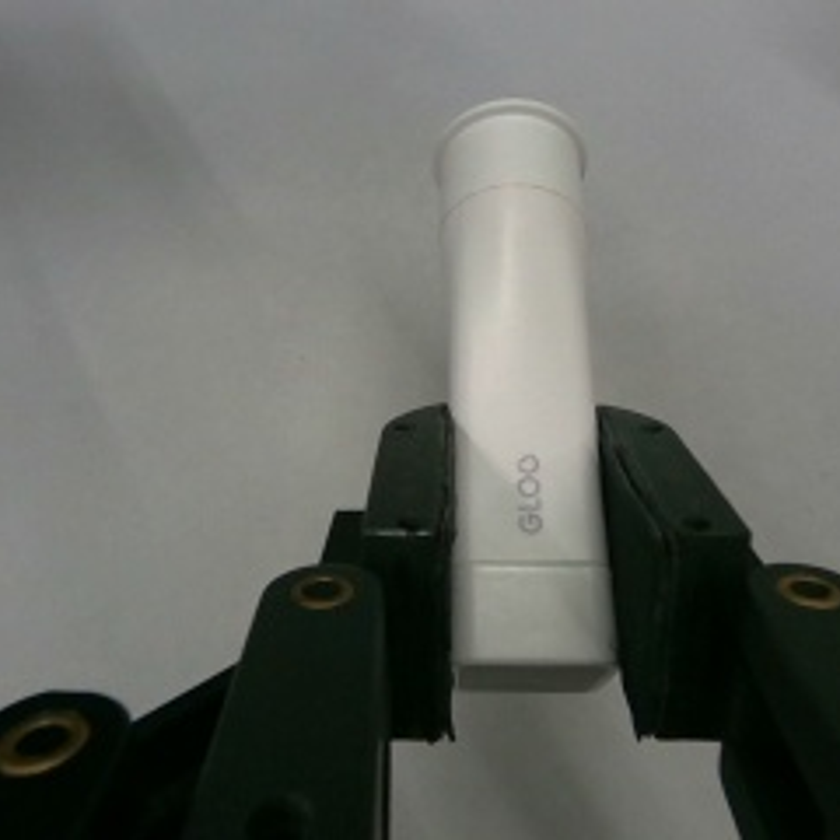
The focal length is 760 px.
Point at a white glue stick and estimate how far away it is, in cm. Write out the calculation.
Position in the image: (519, 351)
Edges: (451, 395), (591, 392)
Apparent size = sqrt((591 - 451)^2 + (395 - 392)^2) = 140 px
True size ≈ 1.6 cm
Distance from the camera = focal length * true size / apparent size = 760 * 1.6 / 140 = 8.7 cm
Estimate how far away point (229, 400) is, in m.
0.16
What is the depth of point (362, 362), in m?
0.17
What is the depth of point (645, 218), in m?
0.19
